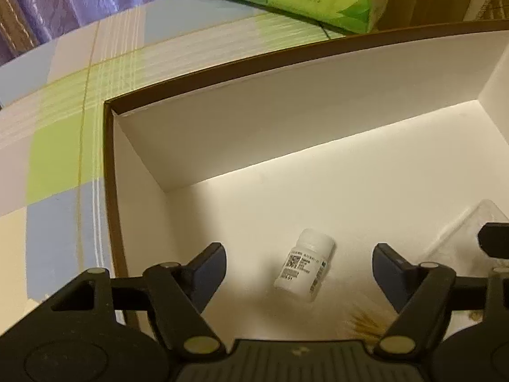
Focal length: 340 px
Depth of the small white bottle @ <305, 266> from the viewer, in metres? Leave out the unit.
0.215
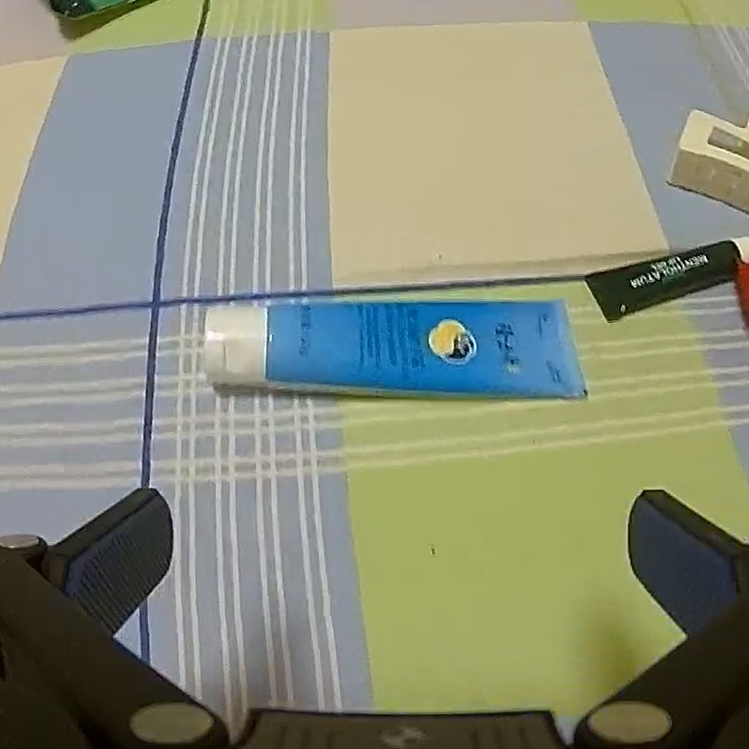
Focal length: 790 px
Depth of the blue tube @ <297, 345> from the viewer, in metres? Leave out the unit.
0.273
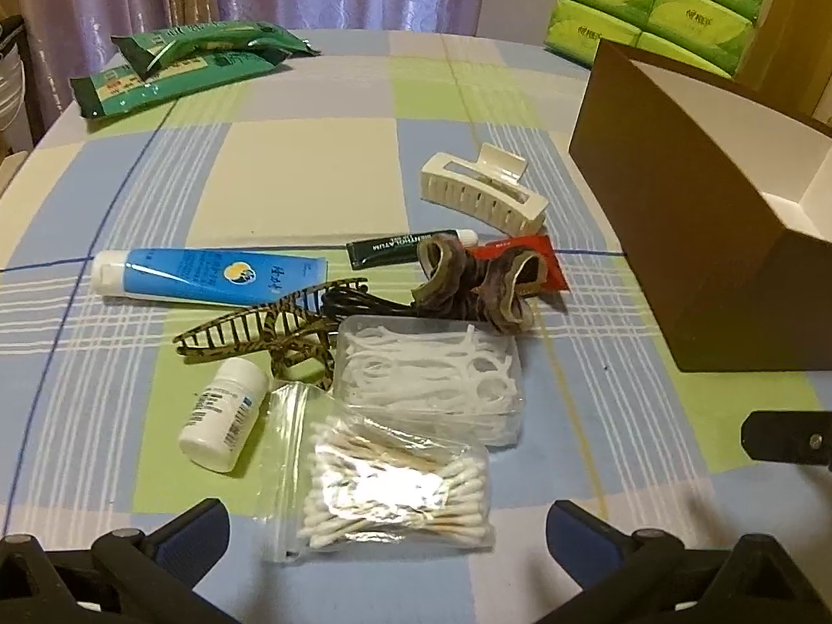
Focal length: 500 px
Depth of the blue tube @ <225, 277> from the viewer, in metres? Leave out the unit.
0.268
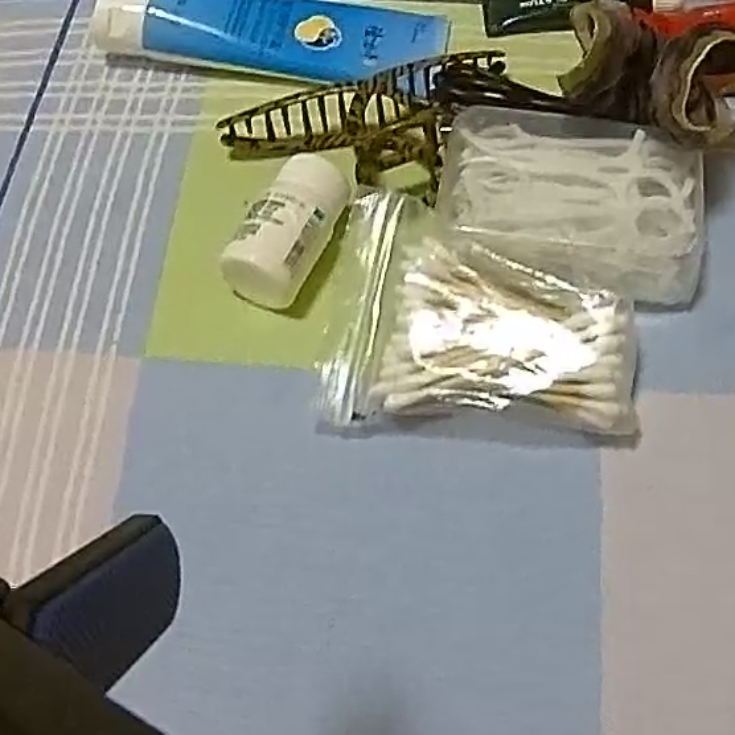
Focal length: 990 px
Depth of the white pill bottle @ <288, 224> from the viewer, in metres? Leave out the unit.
0.306
